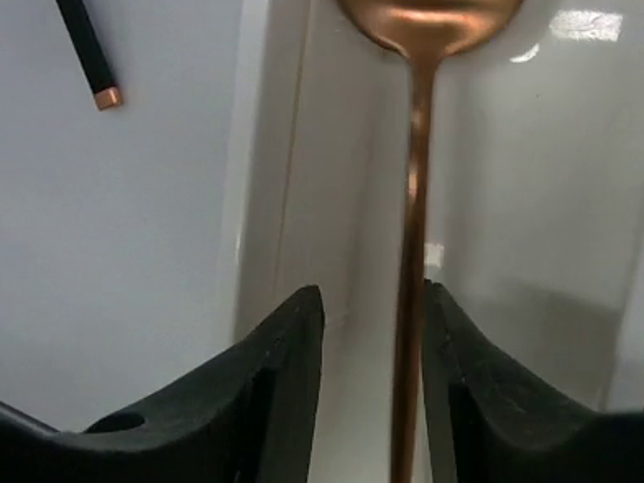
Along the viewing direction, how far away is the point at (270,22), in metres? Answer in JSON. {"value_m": 0.144}
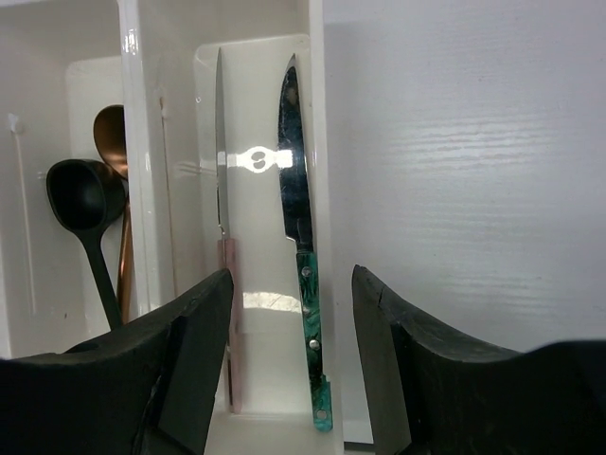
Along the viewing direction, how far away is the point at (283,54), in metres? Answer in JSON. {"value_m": 0.232}
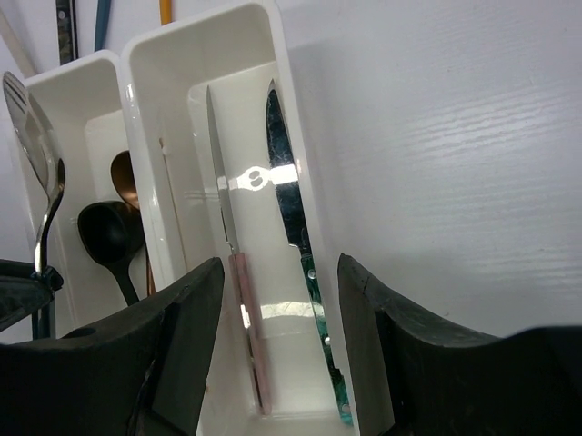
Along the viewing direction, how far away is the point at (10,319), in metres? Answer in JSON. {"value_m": 0.175}
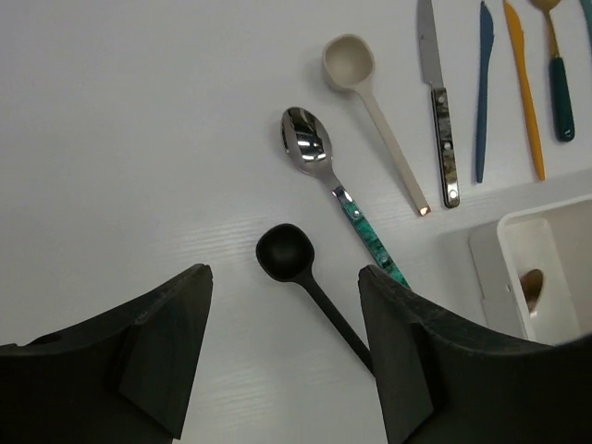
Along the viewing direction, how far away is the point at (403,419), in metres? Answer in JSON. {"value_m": 0.086}
